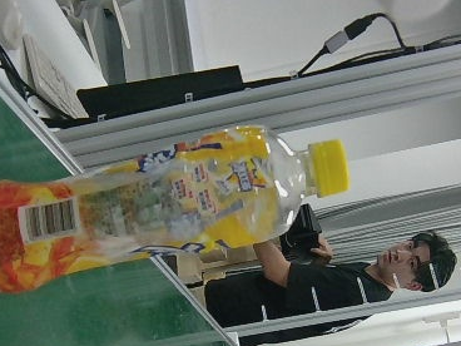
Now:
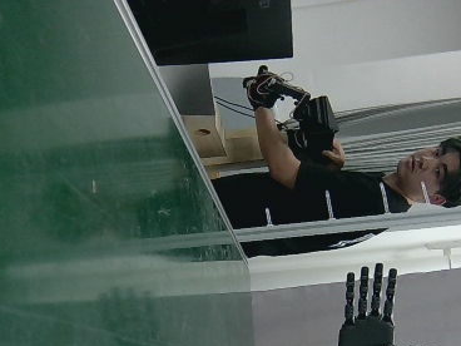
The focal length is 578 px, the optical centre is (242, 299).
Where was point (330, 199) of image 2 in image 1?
[316, 294]
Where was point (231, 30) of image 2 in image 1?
hidden
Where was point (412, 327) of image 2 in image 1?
out of view
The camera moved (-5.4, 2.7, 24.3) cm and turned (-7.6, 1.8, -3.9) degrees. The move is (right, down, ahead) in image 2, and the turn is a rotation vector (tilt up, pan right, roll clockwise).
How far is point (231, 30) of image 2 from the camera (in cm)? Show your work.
Match in image 1: hidden, so can't triangulate
Estimated depth ≈ 103.5 cm
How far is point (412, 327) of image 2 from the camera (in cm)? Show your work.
Match in image 1: out of view, so can't triangulate
Estimated depth ≈ 153.0 cm
